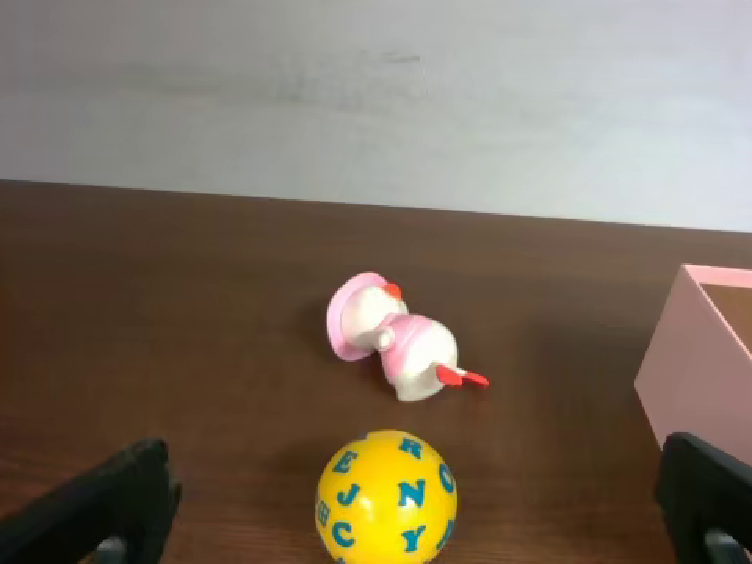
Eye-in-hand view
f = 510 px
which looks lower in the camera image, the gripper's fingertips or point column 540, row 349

The gripper's fingertips are lower in the camera image.

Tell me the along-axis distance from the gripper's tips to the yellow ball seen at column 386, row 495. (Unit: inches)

That'd be 3.5 inches.

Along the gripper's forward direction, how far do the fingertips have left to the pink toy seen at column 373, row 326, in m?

0.230 metres ahead.

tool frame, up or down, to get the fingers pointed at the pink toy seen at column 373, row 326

In the end effector's frame, the vertical direction toward the pink toy seen at column 373, row 326 is down.

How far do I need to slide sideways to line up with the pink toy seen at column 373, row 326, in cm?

Something like 3.3 centimetres to the left.

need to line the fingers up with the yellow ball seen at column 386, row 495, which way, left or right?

Looks like left.

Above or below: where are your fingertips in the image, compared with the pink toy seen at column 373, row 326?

The fingertips appear below the pink toy seen at column 373, row 326 in the image.

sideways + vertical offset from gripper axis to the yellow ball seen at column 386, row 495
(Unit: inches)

Shift 0.6 inches to the left and 4.3 inches down.

